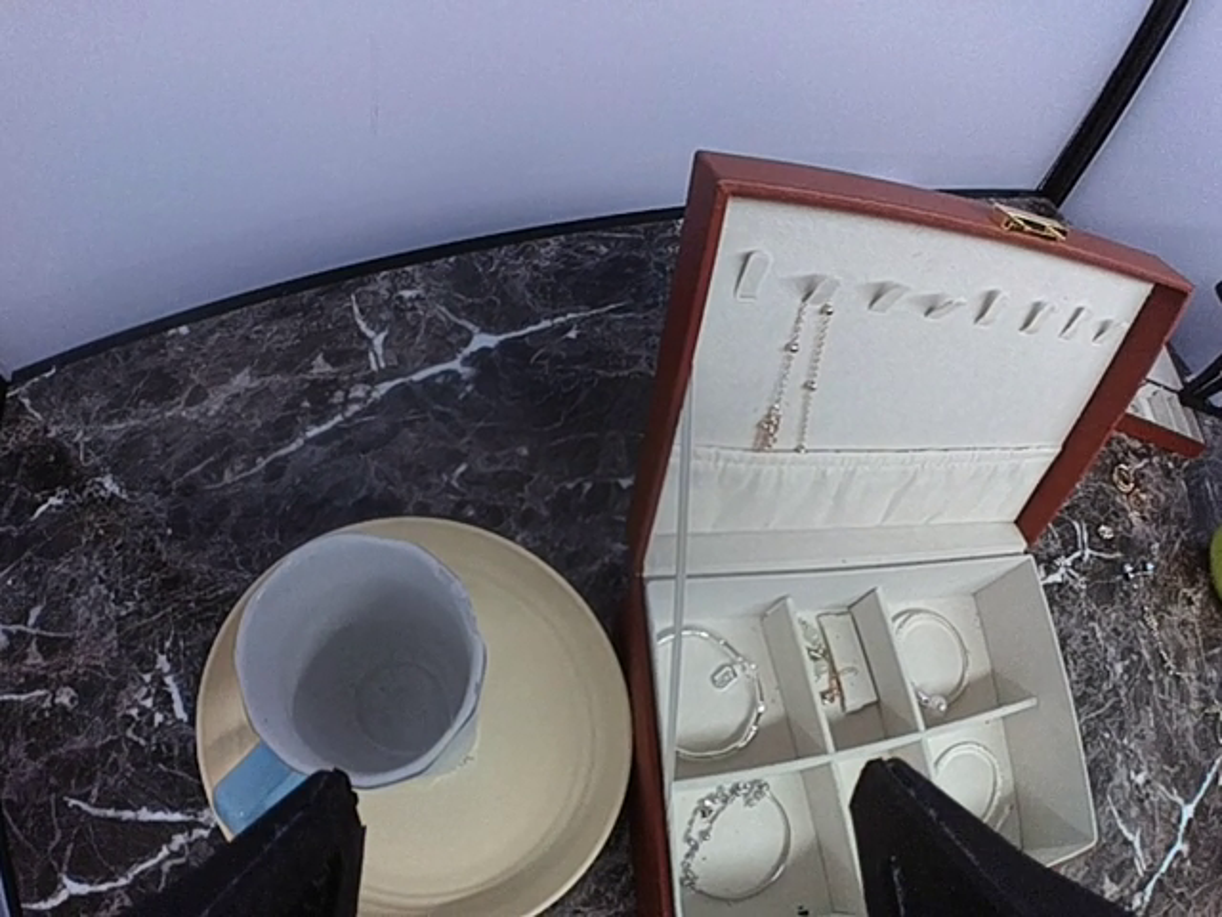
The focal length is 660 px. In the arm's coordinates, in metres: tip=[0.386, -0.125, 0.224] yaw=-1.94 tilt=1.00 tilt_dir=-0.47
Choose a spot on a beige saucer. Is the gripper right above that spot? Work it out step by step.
Beige saucer: at (499, 835)
Where the gripper would land: (542, 827)
Error right in the image ≈ -0.018 m
Error up in the image ≈ -0.005 m
Image right, in the arm's axes = (cos(yaw), sin(yaw)) = (cos(-1.94), sin(-1.94)) = (-0.361, -0.933)
Image up, in the arm's axes = (-sin(yaw), cos(yaw)) = (0.933, -0.361)
Move = error right × image right + error up × image up = -0.018 × (-0.361, -0.933) + (-0.005) × (0.933, -0.361) = (0.002, 0.019) m
Target = tip + move = (0.386, -0.125) + (0.002, 0.019) = (0.388, -0.106) m
Distance to move = √(0.002² + 0.019²) = 0.019 m
Lined up (within 0.02 m)? 0.019 < 0.02, so yes
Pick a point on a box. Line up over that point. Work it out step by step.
Box: at (898, 367)
Where the gripper would land: (542, 827)
Error right in the image ≈ 0.126 m
Error up in the image ≈ 0.152 m
Image right, in the arm's axes = (cos(yaw), sin(yaw)) = (cos(-1.94), sin(-1.94)) = (-0.361, -0.933)
Image up, in the arm's axes = (-sin(yaw), cos(yaw)) = (0.933, -0.361)
Move = error right × image right + error up × image up = 0.126 × (-0.361, -0.933) + 0.152 × (0.933, -0.361) = (0.096, -0.172) m
Target = tip + move = (0.386, -0.125) + (0.096, -0.172) = (0.482, -0.297) m
Distance to move = √(0.096² + (-0.172)²) = 0.197 m
Lined up before the move (within 0.02 m)? 0.197 ≥ 0.02, so no
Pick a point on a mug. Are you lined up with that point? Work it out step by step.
Mug: at (358, 658)
Where the gripper would land: (542, 827)
Error right in the image ≈ -0.081 m
Error up in the image ≈ 0.066 m
Image right, in the arm's axes = (cos(yaw), sin(yaw)) = (cos(-1.94), sin(-1.94)) = (-0.361, -0.933)
Image up, in the arm's axes = (-sin(yaw), cos(yaw)) = (0.933, -0.361)
Move = error right × image right + error up × image up = -0.081 × (-0.361, -0.933) + 0.066 × (0.933, -0.361) = (0.091, 0.052) m
Target = tip + move = (0.386, -0.125) + (0.091, 0.052) = (0.477, -0.073) m
Distance to move = √(0.091² + 0.052²) = 0.105 m
Lined up (within 0.02 m)? 0.105 ≥ 0.02, so no
